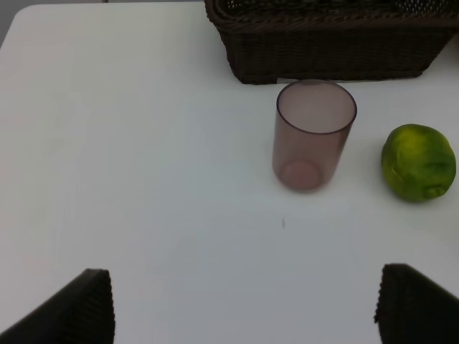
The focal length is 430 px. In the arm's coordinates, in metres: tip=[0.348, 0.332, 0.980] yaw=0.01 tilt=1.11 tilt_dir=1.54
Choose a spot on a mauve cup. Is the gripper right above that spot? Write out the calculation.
Mauve cup: pixel (313, 137)
Where the gripper would land: below the image
Gap right in the image ≈ 0.076 m
Gap up in the image ≈ 0.197 m
Image right, in the arm's axes = (cos(yaw), sin(yaw)) = (cos(0.01), sin(0.01)) = (1.000, 0.010)
Image up, in the arm's axes = (-sin(yaw), cos(yaw)) = (-0.010, 1.000)
Move = gap right × image right + gap up × image up = 0.076 × (1.000, 0.010) + 0.197 × (-0.010, 1.000) = (0.074, 0.198) m
Goal = tip + move = (0.348, 0.332) + (0.074, 0.198) = (0.422, 0.530) m
Length of the move = √(0.074² + 0.198²) = 0.211 m
Lined up (within 0.02 m)? 0.211 ≥ 0.02, so no
